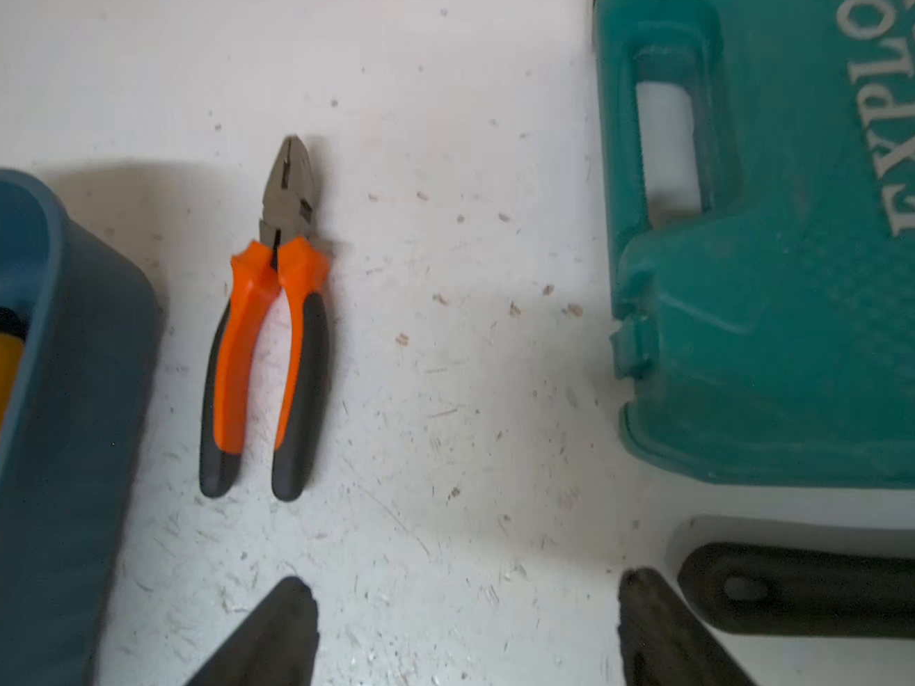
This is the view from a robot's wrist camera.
The orange pliers at <279, 264> gets reached by a sideways scan starting at the image centre if the scan goes which way, right or left? Answer: left
From the viewpoint of someone looking out from the camera, is the orange pliers at <279, 264> on their right or left? Answer: left
